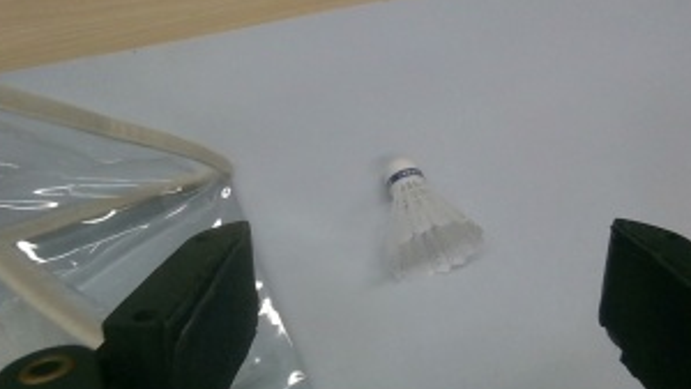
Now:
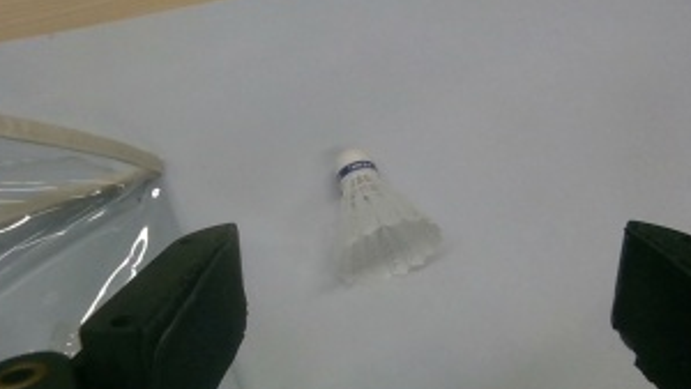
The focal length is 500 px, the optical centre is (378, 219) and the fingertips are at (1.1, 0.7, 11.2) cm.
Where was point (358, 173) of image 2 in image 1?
[408, 179]
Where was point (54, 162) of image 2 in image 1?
[142, 162]
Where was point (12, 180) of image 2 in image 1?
[112, 177]
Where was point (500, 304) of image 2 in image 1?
[533, 302]
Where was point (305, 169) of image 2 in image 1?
[359, 174]
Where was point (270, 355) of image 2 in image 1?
[328, 341]
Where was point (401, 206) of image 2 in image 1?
[447, 209]
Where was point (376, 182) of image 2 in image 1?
[424, 188]
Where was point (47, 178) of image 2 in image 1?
[139, 175]
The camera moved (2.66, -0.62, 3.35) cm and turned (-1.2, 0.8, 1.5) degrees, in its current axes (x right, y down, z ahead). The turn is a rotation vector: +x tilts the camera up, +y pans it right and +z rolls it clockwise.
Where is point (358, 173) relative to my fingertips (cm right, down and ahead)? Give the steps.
Match in image 1: (408, 179)
Lens distortion: small
Corrected for the turn = (408, 179) rotated by (1.2, -0.8, -1.5) degrees = (400, 168)
Shift in x = 400 − 358 = 42 px
Pixels from centre = 400 − 378 = 22 px
Depth = (focal length × move right − pixels from centre × move ahead) / shift = (500 × 2.66 − 22 × 3.35) / 42 = (1330 − 73.7) / 42 = 1256.3 / 42 = 29.9 cm
Right of the camera = (x − centre x) × depth / focal length = (358 − 378) × 29.9 / 500 = -1.2 cm
Down from the camera = (y − centre y) × depth / focal length = (173 − 219) × 29.9 / 500 = -2.8 cm
Offset = (right, down, depth) − fingertips = (-1.2, -2.8, 29.9) − (1.1, 0.7, 11.2) = (-2.3, -3.5, 18.7) cm
Would the fingertips close on that exact spot? no
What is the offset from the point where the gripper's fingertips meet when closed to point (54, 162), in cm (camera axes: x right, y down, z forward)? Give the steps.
Match in image 1: (142, 162)
Lens distortion: small
Corrected for the turn = (142, 162) rotated by (1.2, -0.8, -1.5) degrees = (131, 157)
Shift in x = 131 − 54 = 77 px
Pixels from centre = 131 − 378 = -247 px
Depth = (focal length × move right − pixels from centre × move ahead) / shift = (500 × 2.66 − (-247) × 3.35) / 77 = (1330 − (-827.45)) / 77 = 2157.45 / 77 = 28.0 cm
Right of the camera ≈ -18.3 cm
Down from the camera ≈ -3.3 cm
Offset = (right, down, depth) − fingertips = (-18.3, -3.3, 28.0) − (1.1, 0.7, 11.2) = (-19.4, -4.0, 16.8) cm
Would the fingertips close on that exact spot? no
